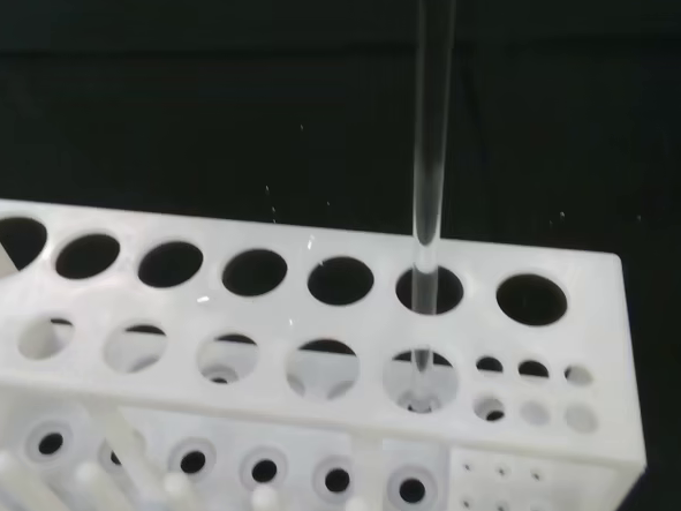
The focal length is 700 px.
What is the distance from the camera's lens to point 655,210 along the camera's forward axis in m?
0.356

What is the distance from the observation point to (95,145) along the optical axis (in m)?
0.403

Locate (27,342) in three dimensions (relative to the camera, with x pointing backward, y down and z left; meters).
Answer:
(-0.219, 0.027, 0.096)

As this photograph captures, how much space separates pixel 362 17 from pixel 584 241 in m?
0.225

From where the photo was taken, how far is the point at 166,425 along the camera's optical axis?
28.6 centimetres

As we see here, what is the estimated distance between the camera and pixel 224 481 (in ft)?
0.890

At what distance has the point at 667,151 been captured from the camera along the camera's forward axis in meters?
0.382

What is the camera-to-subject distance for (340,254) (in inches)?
9.12

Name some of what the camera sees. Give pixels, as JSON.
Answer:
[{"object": "clear glass rod", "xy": [431, 149]}]

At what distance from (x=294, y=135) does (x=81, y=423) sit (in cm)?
19.5

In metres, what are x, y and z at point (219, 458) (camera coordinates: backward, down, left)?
(-0.277, 0.079, 0.047)

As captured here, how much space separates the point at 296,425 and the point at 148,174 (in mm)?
230

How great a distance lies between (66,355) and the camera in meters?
0.211

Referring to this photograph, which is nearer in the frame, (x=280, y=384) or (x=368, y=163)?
(x=280, y=384)

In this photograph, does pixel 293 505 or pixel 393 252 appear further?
pixel 293 505

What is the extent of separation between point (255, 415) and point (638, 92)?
0.325 metres

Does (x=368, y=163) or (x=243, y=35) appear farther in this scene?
(x=243, y=35)

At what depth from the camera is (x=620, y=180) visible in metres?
0.370
